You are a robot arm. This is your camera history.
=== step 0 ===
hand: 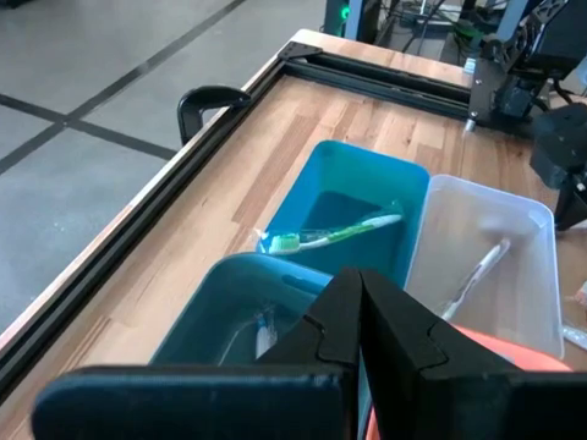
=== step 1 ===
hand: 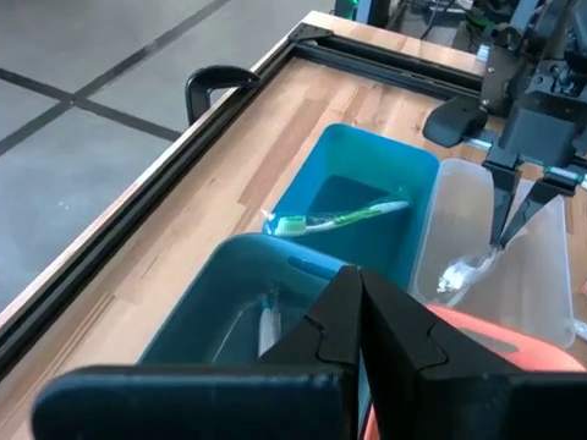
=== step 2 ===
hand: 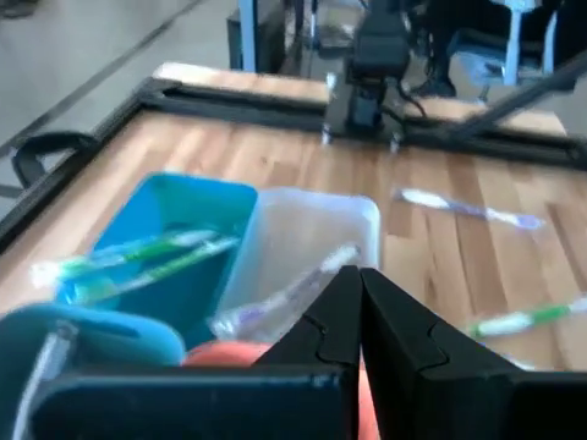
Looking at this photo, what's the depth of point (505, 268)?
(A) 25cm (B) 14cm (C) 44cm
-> C
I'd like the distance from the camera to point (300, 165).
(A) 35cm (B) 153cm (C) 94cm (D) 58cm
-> D
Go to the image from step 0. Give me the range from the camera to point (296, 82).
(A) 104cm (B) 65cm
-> B
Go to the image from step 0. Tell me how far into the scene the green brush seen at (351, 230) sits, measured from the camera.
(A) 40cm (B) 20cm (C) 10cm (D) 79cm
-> A
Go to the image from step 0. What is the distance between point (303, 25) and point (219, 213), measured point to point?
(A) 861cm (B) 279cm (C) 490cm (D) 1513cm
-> B
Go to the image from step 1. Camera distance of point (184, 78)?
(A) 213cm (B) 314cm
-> A
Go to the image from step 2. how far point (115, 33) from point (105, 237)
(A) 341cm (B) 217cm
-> A
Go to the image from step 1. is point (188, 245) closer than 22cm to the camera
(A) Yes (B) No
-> B
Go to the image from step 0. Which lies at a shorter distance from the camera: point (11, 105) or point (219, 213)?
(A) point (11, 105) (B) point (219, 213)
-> B
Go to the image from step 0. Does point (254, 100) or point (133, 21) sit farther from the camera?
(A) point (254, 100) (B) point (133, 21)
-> B
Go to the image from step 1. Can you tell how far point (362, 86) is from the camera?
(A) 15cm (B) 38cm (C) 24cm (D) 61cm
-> D
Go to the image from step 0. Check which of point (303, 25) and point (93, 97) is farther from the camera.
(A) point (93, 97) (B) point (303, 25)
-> B
